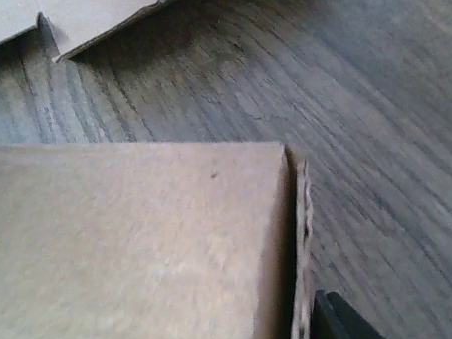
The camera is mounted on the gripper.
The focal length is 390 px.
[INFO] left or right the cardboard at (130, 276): left
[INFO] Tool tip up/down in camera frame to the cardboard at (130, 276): up
